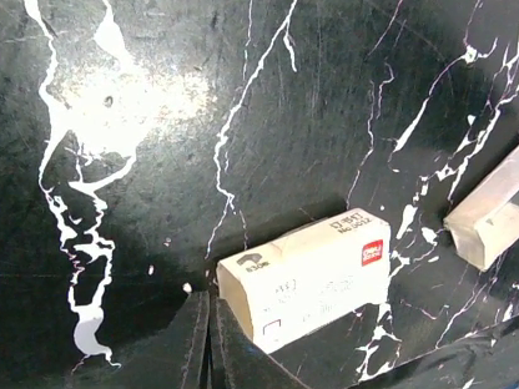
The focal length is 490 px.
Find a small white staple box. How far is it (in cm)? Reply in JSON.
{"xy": [288, 287], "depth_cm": 14.3}
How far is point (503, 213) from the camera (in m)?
0.194
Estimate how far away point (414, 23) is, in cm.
14.2
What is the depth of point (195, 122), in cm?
12.3
